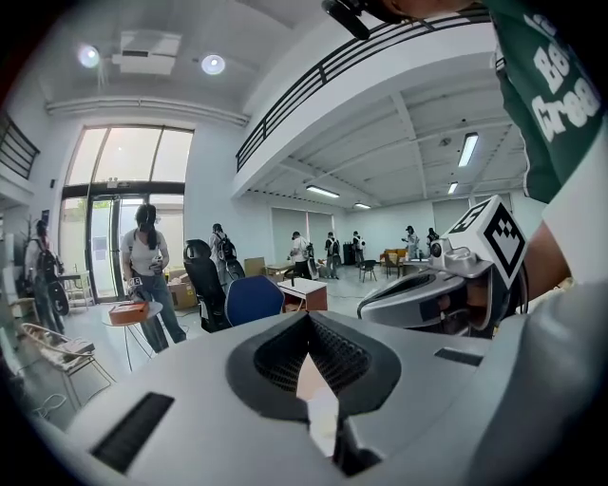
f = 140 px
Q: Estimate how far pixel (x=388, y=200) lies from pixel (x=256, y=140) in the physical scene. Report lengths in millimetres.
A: Around 4748 mm.
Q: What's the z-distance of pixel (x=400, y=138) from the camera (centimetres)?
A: Approximately 169.7 cm.
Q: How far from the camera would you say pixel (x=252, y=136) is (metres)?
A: That's 2.655 m.
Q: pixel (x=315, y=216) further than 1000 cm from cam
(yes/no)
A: No.
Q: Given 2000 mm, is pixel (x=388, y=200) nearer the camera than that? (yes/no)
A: No.
